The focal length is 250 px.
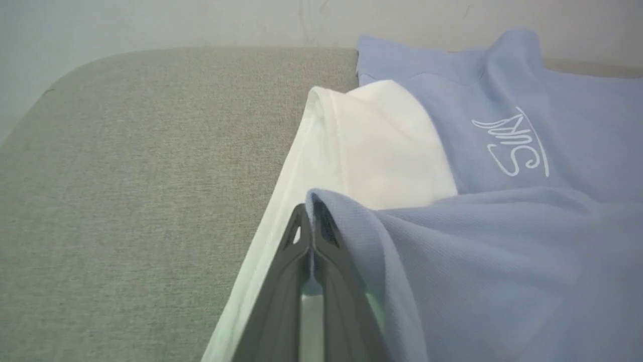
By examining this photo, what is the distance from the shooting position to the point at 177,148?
169mm

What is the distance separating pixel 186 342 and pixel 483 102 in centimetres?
29.0

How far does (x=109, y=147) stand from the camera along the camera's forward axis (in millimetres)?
170

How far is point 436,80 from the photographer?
24.1cm

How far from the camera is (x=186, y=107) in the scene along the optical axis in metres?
0.194

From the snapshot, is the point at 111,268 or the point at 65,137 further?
the point at 65,137

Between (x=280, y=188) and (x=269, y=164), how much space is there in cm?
2.2

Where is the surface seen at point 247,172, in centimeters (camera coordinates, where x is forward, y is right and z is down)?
(16.0, -4.7, -0.1)

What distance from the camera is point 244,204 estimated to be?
5.76 inches

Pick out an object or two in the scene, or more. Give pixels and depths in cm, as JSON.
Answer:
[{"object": "collar", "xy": [449, 64], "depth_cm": 26.9}]

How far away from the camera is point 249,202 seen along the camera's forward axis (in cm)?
14.7

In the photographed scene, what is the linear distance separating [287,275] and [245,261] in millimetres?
64

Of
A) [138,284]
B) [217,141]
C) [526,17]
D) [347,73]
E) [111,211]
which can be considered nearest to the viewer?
[138,284]

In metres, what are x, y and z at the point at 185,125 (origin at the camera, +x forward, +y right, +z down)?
(0.182, -0.100, -0.036)

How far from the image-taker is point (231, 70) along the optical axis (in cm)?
22.1

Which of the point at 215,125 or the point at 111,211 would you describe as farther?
the point at 215,125

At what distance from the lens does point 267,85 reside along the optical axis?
21.1 centimetres

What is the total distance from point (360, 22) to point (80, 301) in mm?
475
